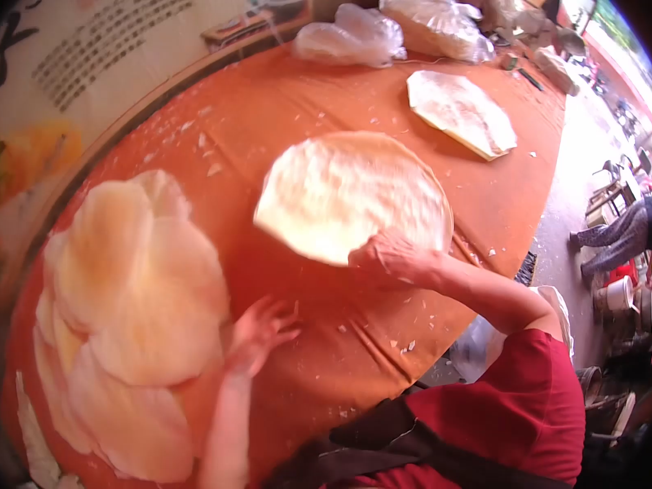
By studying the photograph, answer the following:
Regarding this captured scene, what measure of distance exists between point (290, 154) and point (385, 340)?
40.1cm

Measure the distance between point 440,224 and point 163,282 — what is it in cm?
54.5

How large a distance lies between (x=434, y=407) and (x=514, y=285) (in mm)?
181

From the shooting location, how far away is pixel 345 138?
19.86 inches

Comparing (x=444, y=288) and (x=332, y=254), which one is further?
(x=332, y=254)

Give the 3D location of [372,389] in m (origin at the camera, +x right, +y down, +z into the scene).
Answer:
(0.084, 0.251, 0.379)

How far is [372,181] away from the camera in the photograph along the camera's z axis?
489 mm

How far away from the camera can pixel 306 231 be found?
0.410 meters

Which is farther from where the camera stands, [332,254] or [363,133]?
[363,133]

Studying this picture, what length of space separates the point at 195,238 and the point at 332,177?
297 mm

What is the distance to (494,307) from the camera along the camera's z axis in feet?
0.820

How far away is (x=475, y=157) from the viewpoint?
523mm

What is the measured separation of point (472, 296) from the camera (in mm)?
259

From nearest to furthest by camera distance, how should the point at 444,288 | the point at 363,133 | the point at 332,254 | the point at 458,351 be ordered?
the point at 444,288, the point at 332,254, the point at 363,133, the point at 458,351

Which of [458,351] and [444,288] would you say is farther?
[458,351]

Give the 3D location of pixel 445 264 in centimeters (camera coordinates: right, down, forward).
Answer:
(14.1, 2.4, 27.2)

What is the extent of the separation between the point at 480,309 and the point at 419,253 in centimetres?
11.0

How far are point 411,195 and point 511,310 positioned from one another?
0.306 meters

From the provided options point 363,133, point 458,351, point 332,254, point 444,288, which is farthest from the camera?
point 458,351

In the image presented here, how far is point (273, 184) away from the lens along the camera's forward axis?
0.448 metres

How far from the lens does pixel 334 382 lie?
38.5 cm

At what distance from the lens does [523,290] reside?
24.3 cm

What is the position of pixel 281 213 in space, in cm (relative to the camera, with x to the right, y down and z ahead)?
(-7.5, -5.2, 42.1)
